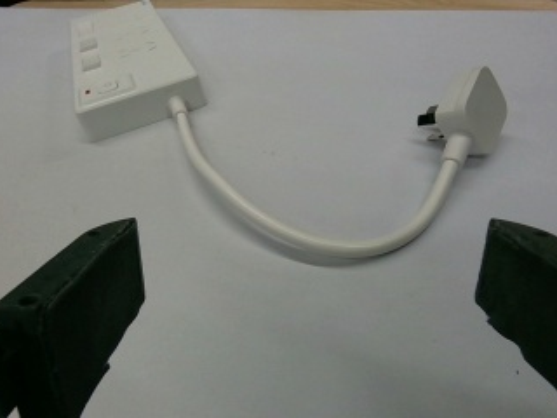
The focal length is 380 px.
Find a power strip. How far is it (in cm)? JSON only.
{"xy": [133, 68], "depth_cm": 28.1}
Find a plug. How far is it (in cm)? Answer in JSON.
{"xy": [469, 115], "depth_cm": 18.3}
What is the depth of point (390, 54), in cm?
29.9
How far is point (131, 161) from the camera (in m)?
0.240
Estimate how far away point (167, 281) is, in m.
0.171
